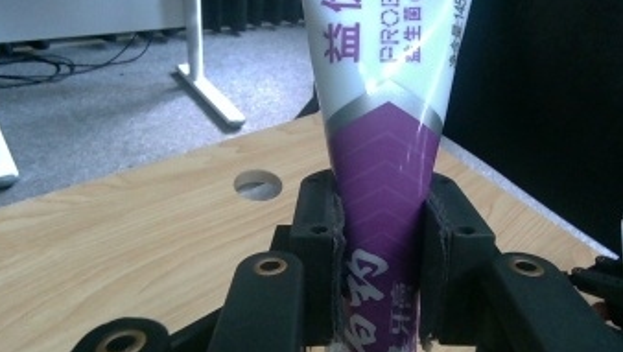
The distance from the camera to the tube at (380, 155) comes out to 0.084 meters.
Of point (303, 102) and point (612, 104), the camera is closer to point (612, 104).
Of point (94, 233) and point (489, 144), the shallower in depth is point (94, 233).
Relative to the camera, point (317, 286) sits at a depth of 0.078 meters.
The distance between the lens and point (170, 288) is 0.312 meters.
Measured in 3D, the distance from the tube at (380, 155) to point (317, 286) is 0.030 meters.
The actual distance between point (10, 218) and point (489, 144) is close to 1.244 meters.
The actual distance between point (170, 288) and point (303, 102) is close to 1.548 meters.
